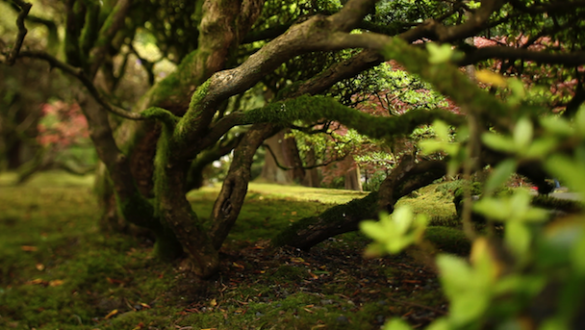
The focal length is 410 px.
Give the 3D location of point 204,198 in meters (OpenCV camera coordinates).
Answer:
(-1.27, 0.49, 5.88)

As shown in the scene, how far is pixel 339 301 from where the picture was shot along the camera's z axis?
257 centimetres

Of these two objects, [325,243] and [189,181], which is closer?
[325,243]

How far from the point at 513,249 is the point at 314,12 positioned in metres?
3.09

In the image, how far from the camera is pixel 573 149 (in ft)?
3.91

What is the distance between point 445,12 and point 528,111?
1909 mm

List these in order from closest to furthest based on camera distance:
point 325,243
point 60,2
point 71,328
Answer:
point 325,243 < point 71,328 < point 60,2

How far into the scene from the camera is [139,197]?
489 cm

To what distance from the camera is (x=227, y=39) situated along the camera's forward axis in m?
4.10

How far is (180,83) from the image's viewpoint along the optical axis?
4.79 m

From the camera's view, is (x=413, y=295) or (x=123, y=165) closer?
(x=413, y=295)

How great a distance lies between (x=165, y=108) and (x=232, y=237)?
174 cm

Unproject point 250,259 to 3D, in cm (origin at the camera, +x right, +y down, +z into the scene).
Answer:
(-40, 90, 390)

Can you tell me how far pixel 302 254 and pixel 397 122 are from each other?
1625 millimetres

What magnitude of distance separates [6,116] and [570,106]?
1788cm

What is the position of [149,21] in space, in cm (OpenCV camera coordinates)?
(-234, -235, 673)

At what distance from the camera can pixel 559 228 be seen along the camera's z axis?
1.01 m

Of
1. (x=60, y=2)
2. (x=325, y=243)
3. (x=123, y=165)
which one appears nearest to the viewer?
(x=325, y=243)

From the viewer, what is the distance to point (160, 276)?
4.64m

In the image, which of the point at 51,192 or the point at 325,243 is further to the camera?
the point at 51,192

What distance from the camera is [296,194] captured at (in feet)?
13.2

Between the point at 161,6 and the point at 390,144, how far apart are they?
16.6ft

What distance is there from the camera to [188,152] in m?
3.74
